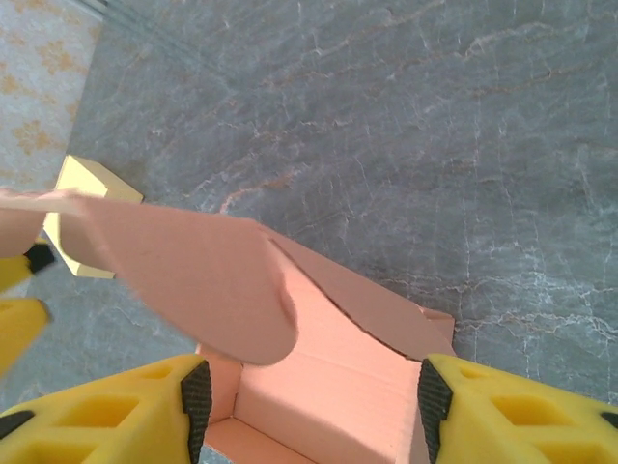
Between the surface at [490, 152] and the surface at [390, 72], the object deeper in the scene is the surface at [390, 72].
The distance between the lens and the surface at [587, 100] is 17 centimeters.
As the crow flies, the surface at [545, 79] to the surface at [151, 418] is 21 centimeters.
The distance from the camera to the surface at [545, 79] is 18 centimeters.
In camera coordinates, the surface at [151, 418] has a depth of 6 centimeters.
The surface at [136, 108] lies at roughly 47 centimeters from the camera.
